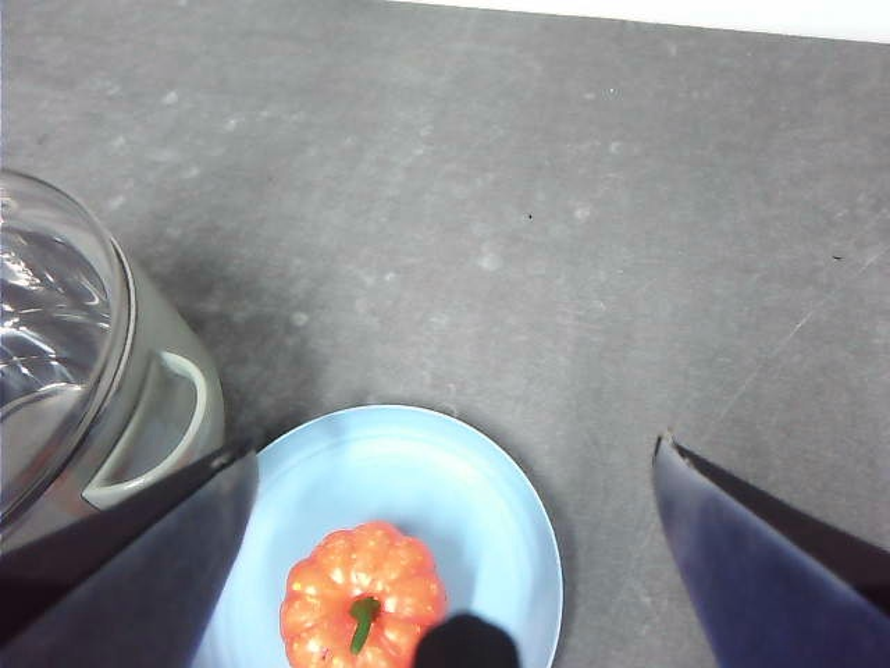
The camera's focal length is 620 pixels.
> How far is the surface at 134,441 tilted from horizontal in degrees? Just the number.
71
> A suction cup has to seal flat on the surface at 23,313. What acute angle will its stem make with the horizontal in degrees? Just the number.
25
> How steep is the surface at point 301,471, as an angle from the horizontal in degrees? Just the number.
36
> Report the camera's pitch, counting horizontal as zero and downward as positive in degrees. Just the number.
57
